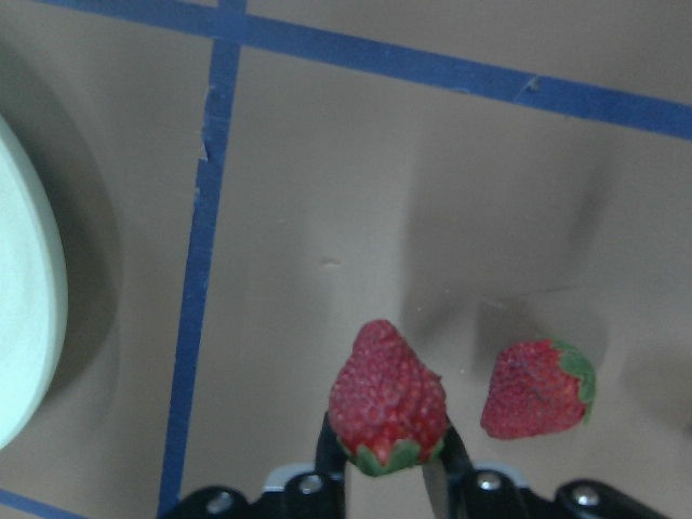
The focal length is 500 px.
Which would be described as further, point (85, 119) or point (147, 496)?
point (147, 496)

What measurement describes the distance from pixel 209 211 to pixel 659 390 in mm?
172

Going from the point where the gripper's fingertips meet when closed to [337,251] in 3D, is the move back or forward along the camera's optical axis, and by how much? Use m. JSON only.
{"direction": "forward", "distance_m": 0.020}

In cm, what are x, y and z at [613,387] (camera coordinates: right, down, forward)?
(9.4, 4.5, 17.8)

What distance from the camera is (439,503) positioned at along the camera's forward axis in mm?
144

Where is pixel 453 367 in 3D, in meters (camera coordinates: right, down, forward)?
(0.039, 0.039, 0.186)

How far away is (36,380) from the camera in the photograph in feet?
0.614

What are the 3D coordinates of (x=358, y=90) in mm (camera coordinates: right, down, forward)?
(3, -56, 164)

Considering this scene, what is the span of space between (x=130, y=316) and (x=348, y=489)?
114 mm

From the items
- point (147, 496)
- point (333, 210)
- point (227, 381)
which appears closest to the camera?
point (333, 210)

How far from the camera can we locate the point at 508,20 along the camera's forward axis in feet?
0.494

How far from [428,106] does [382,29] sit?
0.028 m

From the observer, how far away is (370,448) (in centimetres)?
11.4

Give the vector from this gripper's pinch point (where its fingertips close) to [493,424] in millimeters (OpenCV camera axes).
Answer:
(35, -5, 1)

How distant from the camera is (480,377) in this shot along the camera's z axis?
0.608 feet

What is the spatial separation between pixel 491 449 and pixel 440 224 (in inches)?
3.58

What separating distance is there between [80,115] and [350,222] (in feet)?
0.346

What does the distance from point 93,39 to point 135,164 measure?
0.044m

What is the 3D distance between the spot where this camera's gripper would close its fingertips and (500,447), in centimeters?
5.8

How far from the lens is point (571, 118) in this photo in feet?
0.510

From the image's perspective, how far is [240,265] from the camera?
18.8 cm

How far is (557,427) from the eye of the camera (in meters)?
0.155

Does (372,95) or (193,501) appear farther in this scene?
(372,95)

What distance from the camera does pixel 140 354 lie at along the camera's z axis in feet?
0.677

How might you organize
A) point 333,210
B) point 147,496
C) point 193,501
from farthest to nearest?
point 147,496 → point 333,210 → point 193,501

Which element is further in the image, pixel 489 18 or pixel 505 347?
pixel 505 347

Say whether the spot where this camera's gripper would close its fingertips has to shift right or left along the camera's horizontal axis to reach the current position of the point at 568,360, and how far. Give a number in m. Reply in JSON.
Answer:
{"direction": "right", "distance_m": 0.057}
